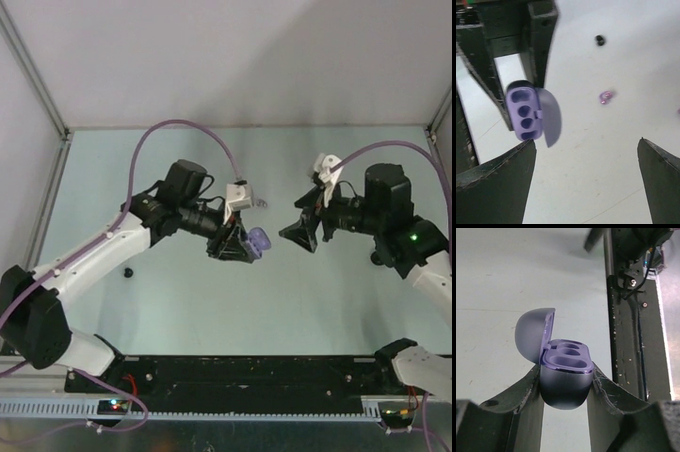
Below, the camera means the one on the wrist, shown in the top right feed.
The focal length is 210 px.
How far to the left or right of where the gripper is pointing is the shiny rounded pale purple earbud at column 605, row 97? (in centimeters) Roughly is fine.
About 4 centimeters right, I think.

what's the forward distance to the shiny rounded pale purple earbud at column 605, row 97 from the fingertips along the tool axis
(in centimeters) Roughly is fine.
Estimated 24 centimeters.

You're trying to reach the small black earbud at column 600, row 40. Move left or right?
I'd say right.

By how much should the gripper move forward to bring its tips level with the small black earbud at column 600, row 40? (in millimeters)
Approximately 382 millimeters.

